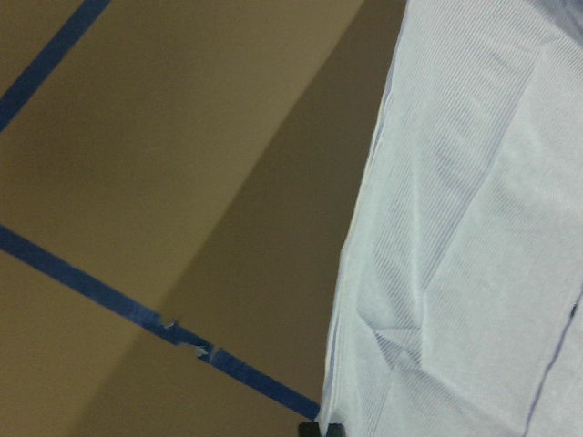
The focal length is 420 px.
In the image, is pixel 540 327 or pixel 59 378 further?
pixel 540 327

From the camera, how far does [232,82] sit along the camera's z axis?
0.242m

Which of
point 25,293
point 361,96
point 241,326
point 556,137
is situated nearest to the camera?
point 25,293

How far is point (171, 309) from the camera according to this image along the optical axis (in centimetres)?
22.5

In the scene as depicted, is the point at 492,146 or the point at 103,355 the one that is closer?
the point at 103,355

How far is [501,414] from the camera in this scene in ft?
0.887

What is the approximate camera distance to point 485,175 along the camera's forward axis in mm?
276

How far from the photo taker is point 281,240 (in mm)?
246

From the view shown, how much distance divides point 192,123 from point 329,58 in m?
0.095

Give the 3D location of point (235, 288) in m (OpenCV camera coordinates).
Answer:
(-0.032, 0.038, 0.236)

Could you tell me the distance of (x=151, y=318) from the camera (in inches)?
8.72

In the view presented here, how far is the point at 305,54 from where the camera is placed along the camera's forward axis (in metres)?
0.258

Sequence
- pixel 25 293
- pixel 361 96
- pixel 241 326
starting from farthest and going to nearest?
pixel 361 96, pixel 241 326, pixel 25 293

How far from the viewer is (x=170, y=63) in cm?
23.2

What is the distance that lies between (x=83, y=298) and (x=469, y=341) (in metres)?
0.225

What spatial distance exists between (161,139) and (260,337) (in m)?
0.122

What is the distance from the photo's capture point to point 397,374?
24.7cm

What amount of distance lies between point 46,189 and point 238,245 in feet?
0.327

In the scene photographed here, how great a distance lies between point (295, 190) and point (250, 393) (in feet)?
0.386

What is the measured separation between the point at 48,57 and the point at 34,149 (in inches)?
1.88

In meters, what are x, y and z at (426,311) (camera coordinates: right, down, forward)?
(0.081, 0.055, 0.254)

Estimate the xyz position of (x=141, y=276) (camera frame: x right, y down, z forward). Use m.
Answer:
(-0.078, 0.029, 0.221)

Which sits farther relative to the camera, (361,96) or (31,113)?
(361,96)
